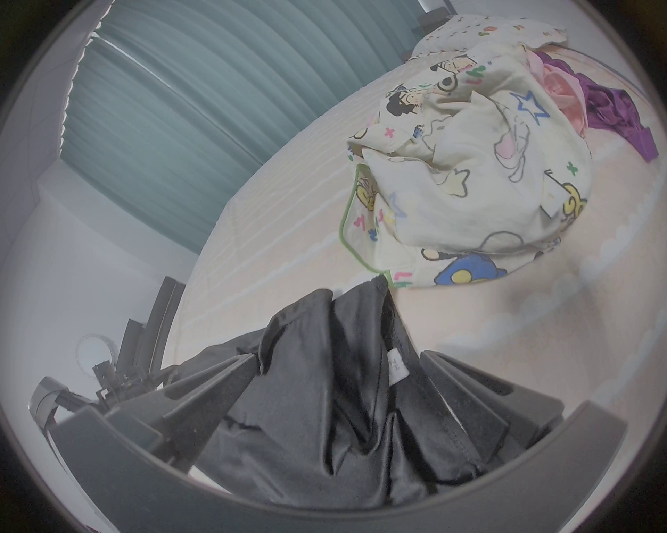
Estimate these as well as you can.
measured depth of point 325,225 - 25.0 centimetres
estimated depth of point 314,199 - 30.8 centimetres
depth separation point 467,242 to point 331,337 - 5.4 centimetres
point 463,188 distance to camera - 7.6 centimetres
